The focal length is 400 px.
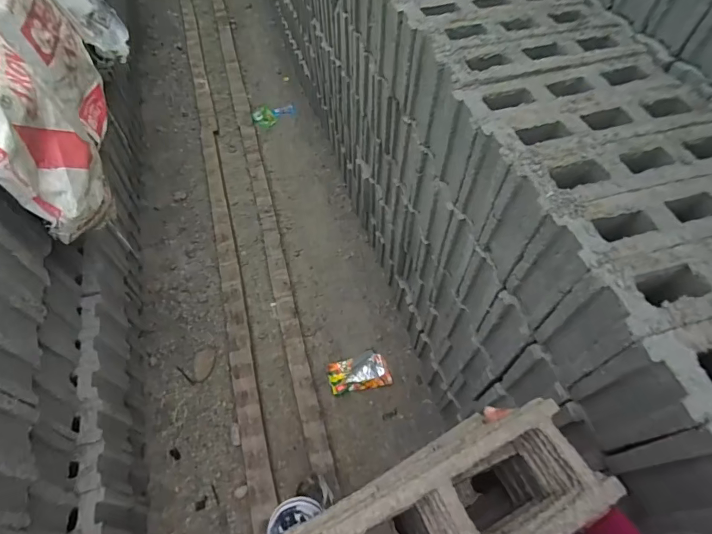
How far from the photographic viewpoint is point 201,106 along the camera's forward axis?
2264 mm

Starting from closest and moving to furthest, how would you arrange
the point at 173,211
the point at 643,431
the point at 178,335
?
the point at 643,431
the point at 178,335
the point at 173,211

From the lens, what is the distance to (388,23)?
3.003 feet

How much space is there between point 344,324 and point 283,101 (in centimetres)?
142.8

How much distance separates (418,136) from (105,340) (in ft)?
3.214

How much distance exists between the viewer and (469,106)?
680mm

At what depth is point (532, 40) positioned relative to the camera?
2.536ft

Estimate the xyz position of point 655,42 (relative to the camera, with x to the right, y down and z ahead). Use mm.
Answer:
(568, -426, 767)

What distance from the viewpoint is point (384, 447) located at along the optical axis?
1334 mm

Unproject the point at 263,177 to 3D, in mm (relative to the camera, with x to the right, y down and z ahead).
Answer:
(-431, -418, 1879)

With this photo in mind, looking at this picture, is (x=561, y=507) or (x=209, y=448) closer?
(x=561, y=507)

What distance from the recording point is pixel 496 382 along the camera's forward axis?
84.9 centimetres

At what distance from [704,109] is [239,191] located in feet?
5.643

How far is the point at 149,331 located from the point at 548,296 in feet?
4.555

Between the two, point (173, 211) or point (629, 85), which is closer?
point (629, 85)

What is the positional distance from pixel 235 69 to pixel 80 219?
1888mm

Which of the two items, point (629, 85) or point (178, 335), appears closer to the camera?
point (629, 85)

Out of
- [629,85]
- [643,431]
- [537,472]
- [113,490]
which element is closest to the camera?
[537,472]

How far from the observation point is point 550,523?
31.8 cm

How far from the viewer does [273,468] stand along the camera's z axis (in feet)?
4.288

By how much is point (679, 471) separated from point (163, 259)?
1754mm

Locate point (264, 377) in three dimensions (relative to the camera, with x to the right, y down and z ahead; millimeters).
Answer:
(-323, 391, 1434)

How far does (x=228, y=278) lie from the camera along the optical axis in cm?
161.0
